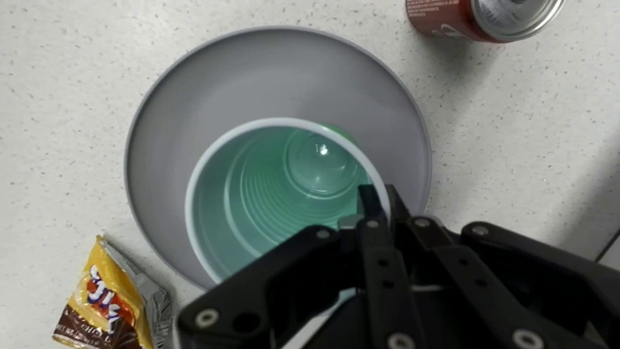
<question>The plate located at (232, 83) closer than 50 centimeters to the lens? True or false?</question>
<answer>True.</answer>
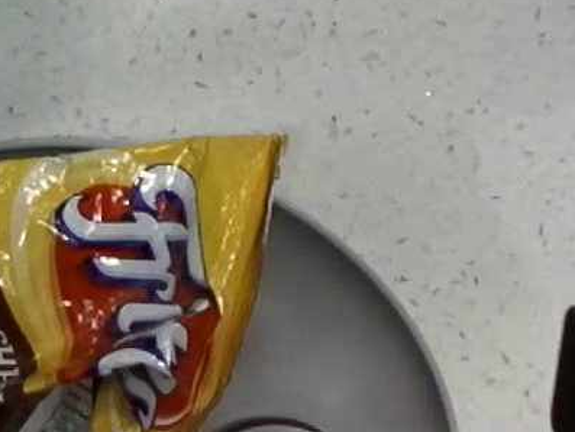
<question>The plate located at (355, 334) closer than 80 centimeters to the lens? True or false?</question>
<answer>True.</answer>
